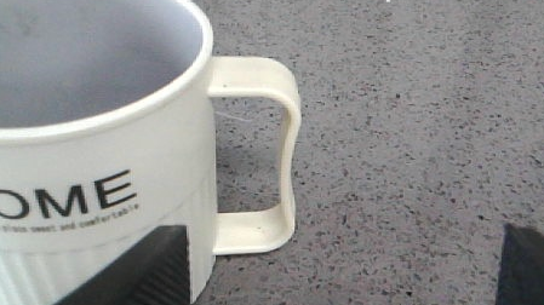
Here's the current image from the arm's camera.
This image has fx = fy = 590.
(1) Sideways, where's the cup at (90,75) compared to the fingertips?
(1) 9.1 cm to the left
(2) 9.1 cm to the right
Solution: 1
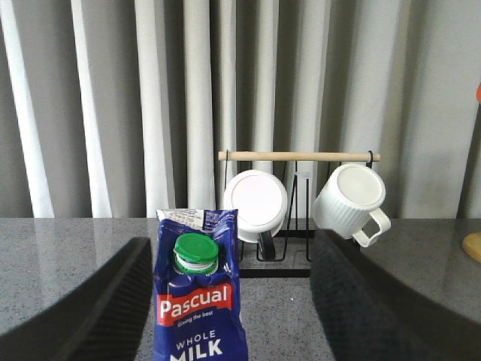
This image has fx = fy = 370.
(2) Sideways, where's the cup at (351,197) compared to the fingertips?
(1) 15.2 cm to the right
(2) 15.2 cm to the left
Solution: 1
